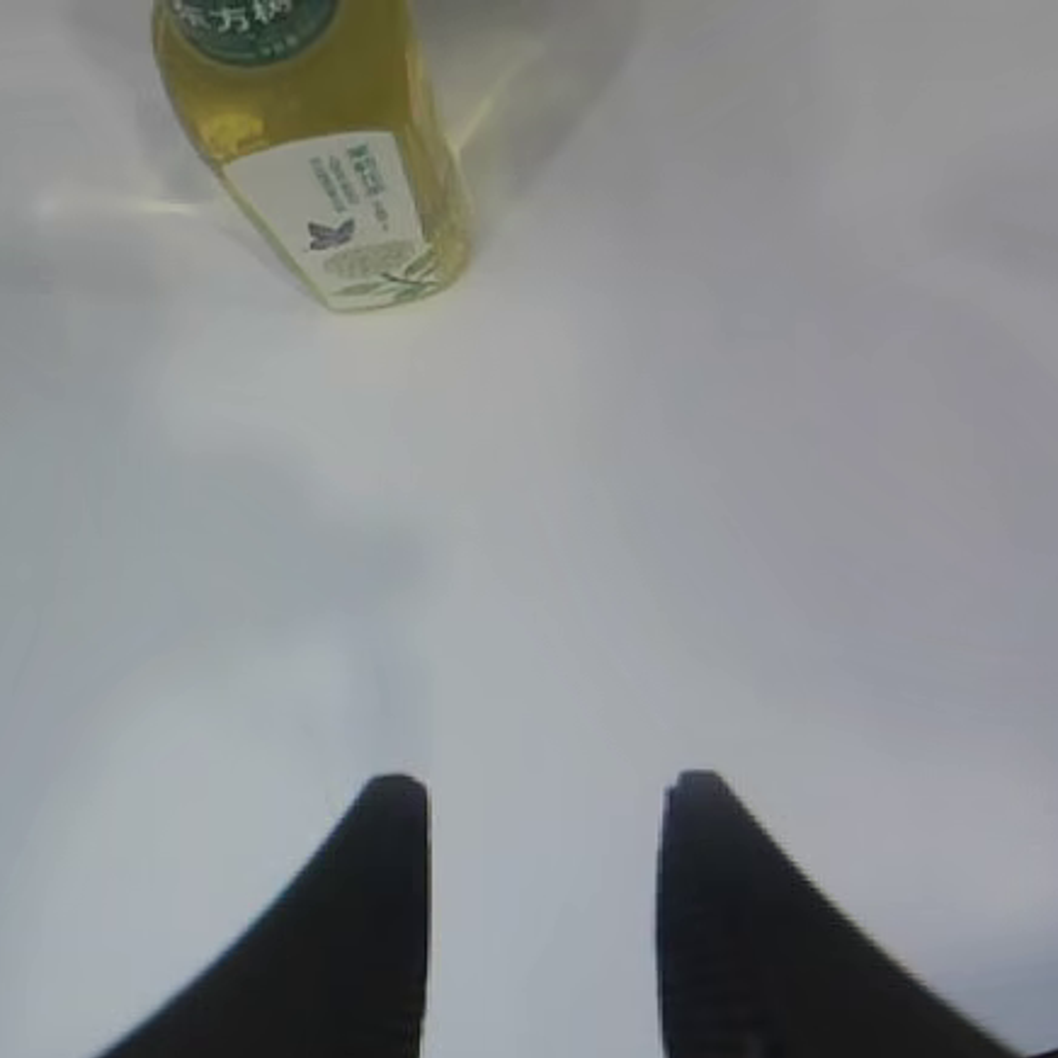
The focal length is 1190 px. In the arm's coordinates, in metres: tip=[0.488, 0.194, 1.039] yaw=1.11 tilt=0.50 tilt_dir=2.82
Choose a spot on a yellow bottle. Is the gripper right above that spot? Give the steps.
Yellow bottle: at (302, 98)
Where the gripper would land: (592, 745)
Error right in the image ~ -0.067 m
Error up in the image ~ 0.155 m
Image right, in the arm's axes = (cos(yaw), sin(yaw)) = (cos(1.11), sin(1.11)) = (0.445, 0.896)
Image up, in the arm's axes = (-sin(yaw), cos(yaw)) = (-0.896, 0.445)
Move = error right * image right + error up * image up = -0.067 * (0.445, 0.896) + 0.155 * (-0.896, 0.445) = (-0.169, 0.009) m
Goal = tip + move = (0.488, 0.194) + (-0.169, 0.009) = (0.319, 0.203) m
Length of the move = sqrt((-0.169)**2 + 0.009**2) = 0.169 m
Lined up (within 0.02 m)? 0.169 >= 0.02, so no
